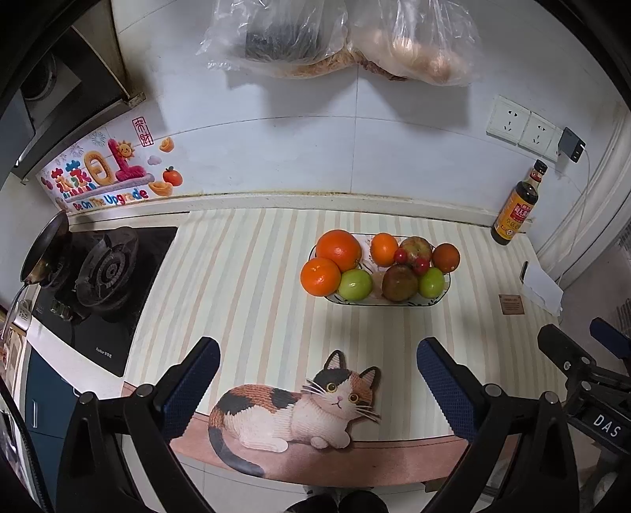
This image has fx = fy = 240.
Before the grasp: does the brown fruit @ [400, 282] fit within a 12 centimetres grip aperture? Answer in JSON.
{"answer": true}
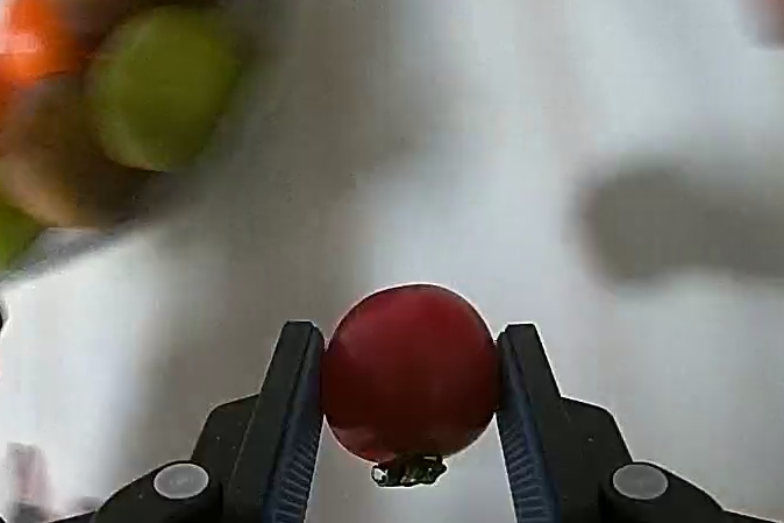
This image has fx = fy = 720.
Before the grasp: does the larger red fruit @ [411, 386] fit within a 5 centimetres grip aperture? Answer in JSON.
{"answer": true}
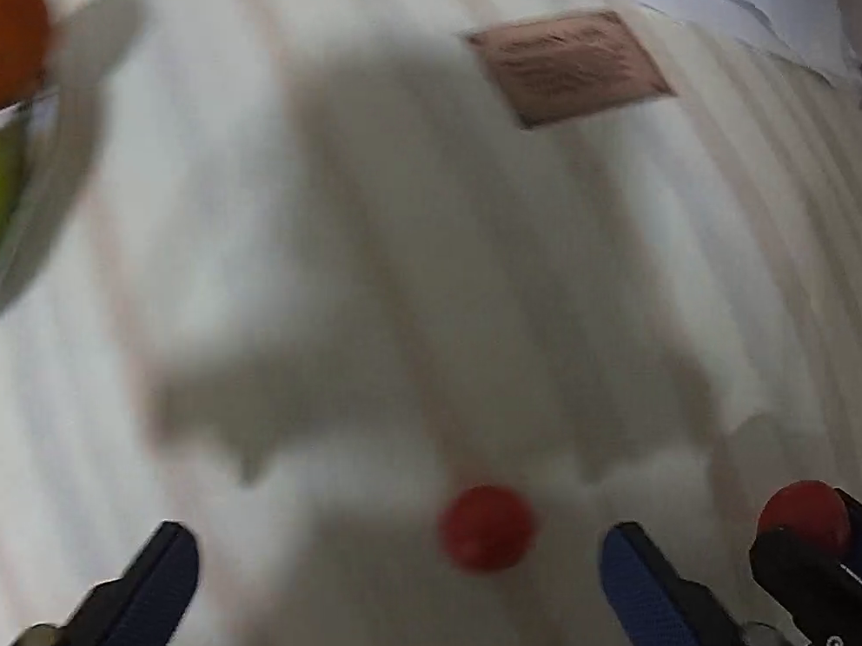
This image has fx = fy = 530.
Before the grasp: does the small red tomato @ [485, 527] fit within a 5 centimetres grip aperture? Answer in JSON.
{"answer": true}
